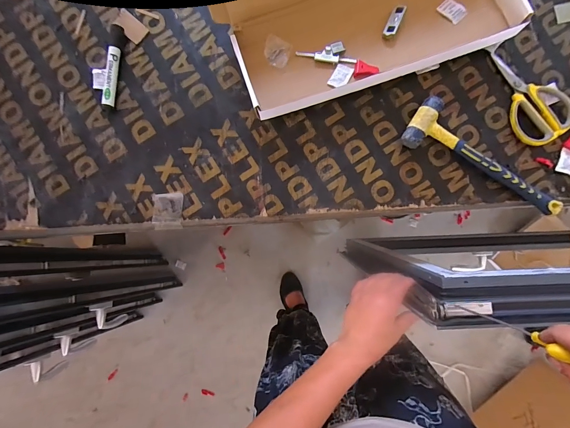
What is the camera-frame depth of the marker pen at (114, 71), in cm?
44.9
